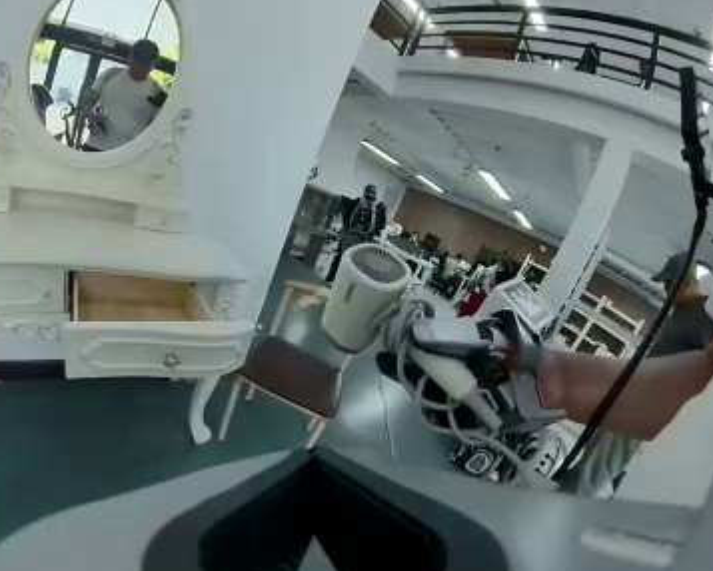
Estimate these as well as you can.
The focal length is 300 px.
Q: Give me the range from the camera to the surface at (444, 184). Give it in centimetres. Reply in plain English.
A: From the viewpoint of this photo, the surface at (444, 184) is 483.2 cm away.
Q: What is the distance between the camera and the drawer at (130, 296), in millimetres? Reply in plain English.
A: From the viewpoint of this photo, the drawer at (130, 296) is 687 mm away.
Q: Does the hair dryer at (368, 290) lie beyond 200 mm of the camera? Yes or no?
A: yes
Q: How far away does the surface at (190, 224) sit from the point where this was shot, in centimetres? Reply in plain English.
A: The range from the camera to the surface at (190, 224) is 101.4 cm.
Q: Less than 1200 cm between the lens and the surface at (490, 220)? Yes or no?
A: yes
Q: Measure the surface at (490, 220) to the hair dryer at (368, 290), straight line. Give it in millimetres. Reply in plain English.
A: The segment joining the surface at (490, 220) and the hair dryer at (368, 290) has a length of 5451 mm.
